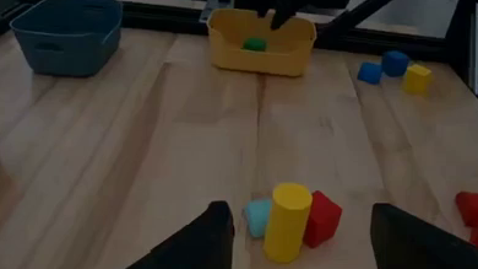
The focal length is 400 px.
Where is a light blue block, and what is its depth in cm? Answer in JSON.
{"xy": [257, 210], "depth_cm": 32.9}
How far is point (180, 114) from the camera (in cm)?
46.3
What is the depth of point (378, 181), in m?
0.41
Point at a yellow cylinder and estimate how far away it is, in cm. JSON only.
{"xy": [292, 199], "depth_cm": 28.3}
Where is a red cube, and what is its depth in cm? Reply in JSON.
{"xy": [325, 210], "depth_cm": 32.0}
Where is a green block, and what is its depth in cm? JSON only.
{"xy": [254, 44], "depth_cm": 58.6}
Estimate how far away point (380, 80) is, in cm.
60.4
